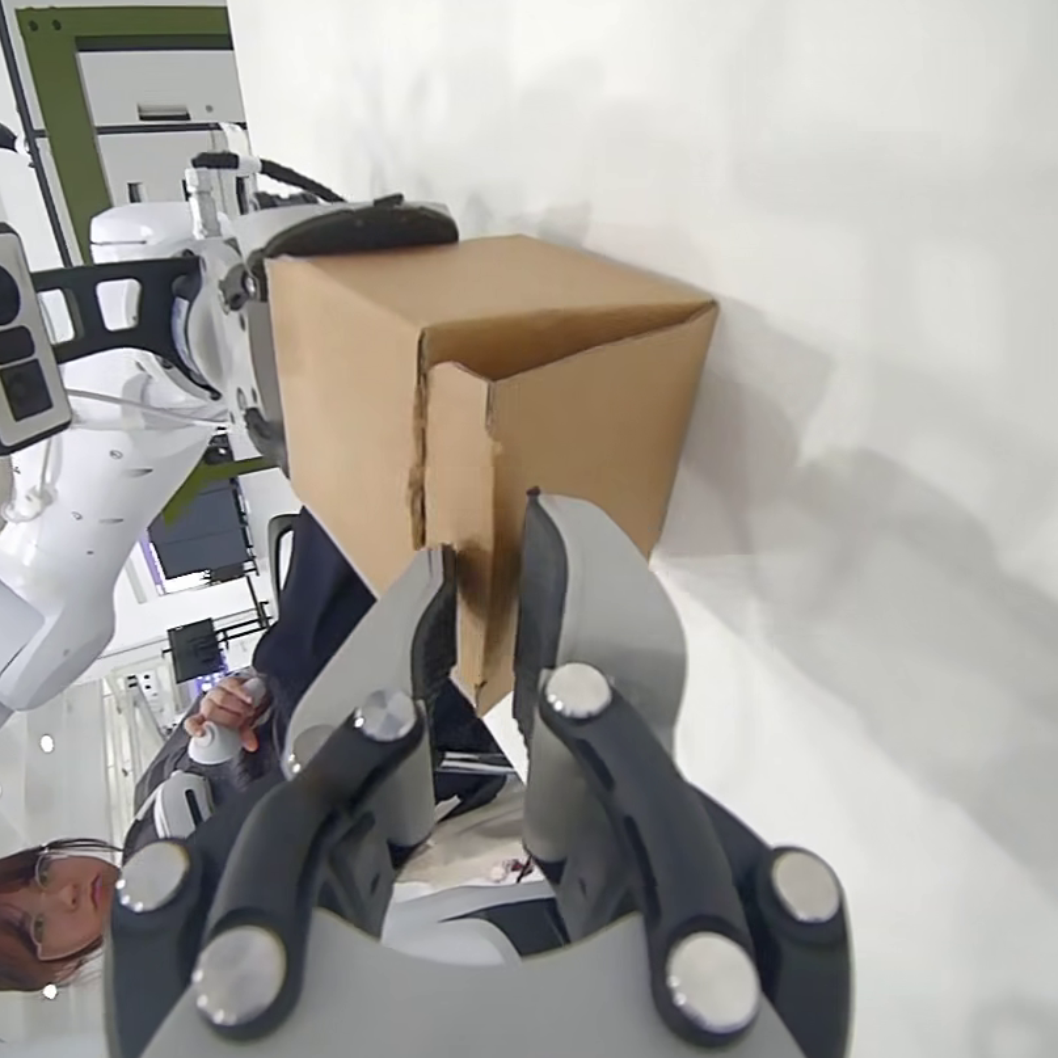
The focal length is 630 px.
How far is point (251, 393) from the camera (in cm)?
22.4
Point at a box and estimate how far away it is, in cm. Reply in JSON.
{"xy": [449, 382], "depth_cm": 11.3}
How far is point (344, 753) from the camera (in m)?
0.081
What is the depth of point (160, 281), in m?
0.245
